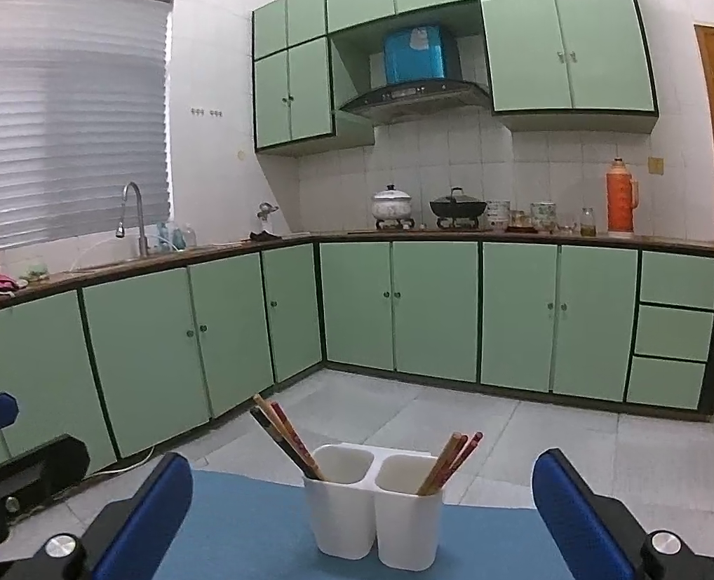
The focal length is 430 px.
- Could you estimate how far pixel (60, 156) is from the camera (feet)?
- 5.2 ft.
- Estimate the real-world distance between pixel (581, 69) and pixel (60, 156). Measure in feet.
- 7.7 ft.
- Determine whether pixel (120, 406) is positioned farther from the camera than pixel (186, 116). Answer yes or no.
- No.
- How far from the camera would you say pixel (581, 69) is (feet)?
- 5.0 ft.
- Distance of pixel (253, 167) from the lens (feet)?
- 8.6 ft.
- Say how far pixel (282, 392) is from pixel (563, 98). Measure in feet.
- 6.5 ft.
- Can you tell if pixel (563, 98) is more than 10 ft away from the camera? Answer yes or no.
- No.
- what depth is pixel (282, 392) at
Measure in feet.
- 7.1 ft.
